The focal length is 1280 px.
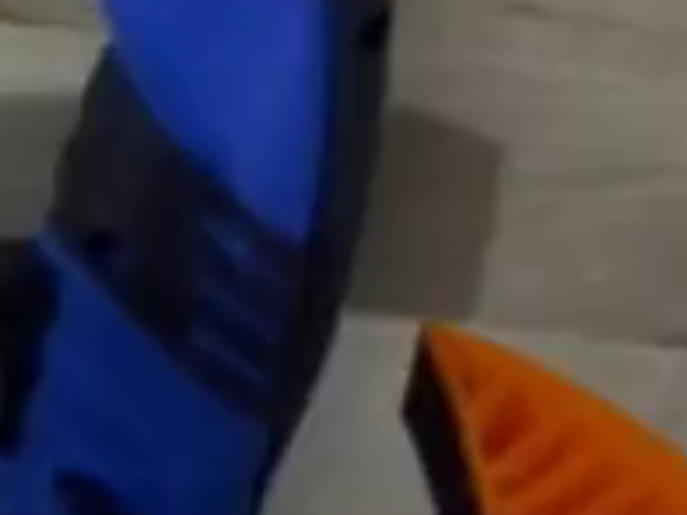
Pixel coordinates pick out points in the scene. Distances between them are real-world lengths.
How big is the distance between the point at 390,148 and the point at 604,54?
36 mm

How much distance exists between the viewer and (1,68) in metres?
0.20

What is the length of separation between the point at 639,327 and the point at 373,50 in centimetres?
7.9

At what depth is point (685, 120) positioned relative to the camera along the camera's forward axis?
0.23 m

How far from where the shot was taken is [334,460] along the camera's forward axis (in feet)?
0.80

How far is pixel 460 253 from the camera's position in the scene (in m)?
0.23

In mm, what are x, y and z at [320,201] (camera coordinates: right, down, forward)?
(-4, -8, 188)

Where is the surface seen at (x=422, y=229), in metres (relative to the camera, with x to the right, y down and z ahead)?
(0.013, -0.005, 0.226)

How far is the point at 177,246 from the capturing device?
188 mm

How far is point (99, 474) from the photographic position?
0.20m

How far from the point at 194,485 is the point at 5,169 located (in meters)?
0.06

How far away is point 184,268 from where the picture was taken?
0.19m

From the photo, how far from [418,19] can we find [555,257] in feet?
0.16

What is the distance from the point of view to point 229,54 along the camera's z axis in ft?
0.59

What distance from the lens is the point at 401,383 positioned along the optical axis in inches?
9.34

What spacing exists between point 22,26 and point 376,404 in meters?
0.09

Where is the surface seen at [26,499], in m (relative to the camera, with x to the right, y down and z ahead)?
(-0.050, 0.038, 0.197)
